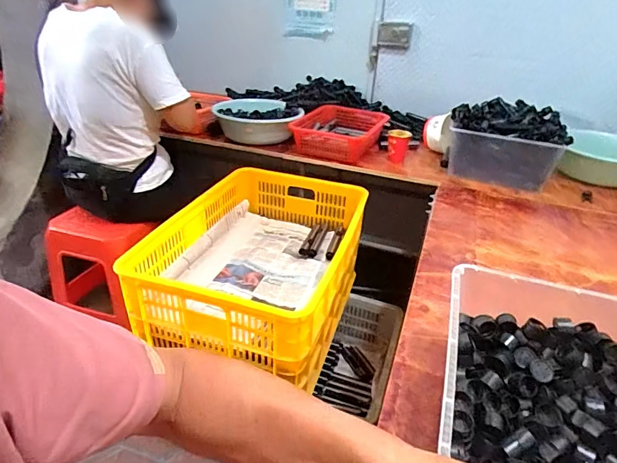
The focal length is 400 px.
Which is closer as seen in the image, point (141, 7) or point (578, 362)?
point (578, 362)

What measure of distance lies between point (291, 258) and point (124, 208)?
0.522 metres

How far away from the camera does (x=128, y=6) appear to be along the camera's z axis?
1.208 metres

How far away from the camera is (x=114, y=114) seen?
1.077m

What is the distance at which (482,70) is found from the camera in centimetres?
156.4

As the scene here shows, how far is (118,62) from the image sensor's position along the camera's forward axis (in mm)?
1008

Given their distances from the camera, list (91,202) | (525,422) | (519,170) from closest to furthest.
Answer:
(525,422) < (519,170) < (91,202)

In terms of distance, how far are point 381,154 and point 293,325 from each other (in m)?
0.742

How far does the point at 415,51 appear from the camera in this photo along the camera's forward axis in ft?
4.888

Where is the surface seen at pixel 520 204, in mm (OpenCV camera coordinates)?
(532, -68, 1014)

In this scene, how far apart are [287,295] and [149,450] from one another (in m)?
0.586

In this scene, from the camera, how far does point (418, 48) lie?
1.495 meters

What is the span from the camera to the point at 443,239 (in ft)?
2.791

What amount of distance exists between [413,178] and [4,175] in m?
1.424

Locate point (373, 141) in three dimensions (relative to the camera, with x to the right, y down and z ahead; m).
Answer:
(0.210, -0.291, 1.304)

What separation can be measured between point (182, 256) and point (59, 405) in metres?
0.770

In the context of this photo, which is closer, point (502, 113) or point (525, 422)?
point (525, 422)

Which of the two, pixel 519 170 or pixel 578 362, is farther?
pixel 519 170

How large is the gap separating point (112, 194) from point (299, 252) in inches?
22.27

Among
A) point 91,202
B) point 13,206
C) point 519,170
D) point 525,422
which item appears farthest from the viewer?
point 13,206

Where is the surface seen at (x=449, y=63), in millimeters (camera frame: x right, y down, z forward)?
(539, -644, 1548)

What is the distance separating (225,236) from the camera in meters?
1.174

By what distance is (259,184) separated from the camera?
127.1 cm
